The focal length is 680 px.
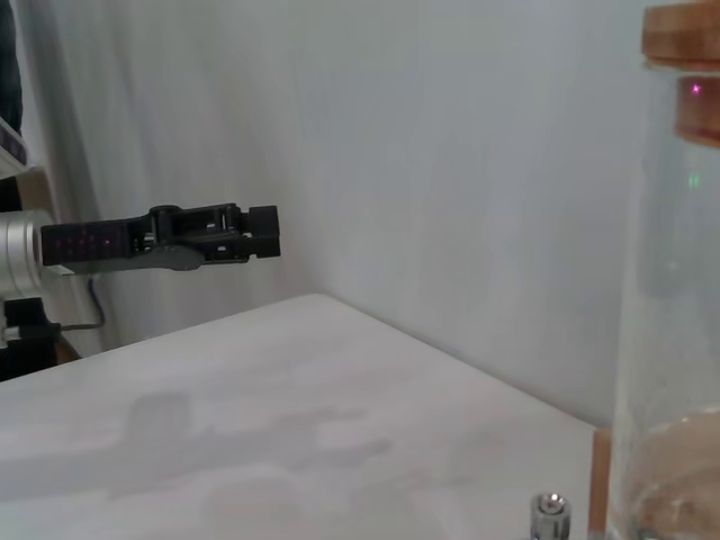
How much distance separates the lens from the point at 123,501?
536 millimetres

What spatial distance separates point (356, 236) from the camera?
2.708 feet

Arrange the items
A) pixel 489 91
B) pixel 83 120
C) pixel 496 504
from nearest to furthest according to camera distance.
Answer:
pixel 496 504 → pixel 489 91 → pixel 83 120

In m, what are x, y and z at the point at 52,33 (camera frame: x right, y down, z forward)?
(-0.748, -0.567, 1.632)

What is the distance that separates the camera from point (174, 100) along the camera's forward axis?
3.795ft

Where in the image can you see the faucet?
(550, 514)

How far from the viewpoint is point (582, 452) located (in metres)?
0.552

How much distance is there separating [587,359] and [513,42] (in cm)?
27.4

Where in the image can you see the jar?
(675,282)

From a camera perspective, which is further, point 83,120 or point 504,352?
point 83,120

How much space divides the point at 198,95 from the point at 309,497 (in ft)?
2.460

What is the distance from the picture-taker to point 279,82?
2.876ft

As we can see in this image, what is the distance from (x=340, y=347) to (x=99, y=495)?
0.298m

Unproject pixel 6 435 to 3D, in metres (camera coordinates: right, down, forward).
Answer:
(-0.338, 0.154, 0.643)

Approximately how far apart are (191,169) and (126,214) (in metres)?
0.421

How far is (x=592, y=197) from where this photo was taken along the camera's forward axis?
540 mm

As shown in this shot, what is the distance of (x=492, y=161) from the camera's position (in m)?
0.617

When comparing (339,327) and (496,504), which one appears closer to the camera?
(496,504)

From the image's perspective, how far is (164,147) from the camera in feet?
4.097
